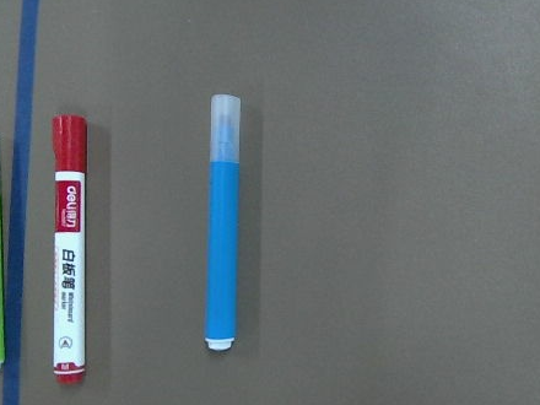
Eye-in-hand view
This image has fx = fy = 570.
Input: The point at <100, 255>: less than 13 cm from camera? Answer yes or no.
Output: no
Input: The point at <411, 258>: less than 10 cm from camera? Answer yes or no.
Output: no
Input: The point at <130, 400>: less than 40 cm from camera? Answer yes or no.
Output: yes
Input: The point at <352, 11>: less than 39 cm from camera? Answer yes or no.
Output: yes
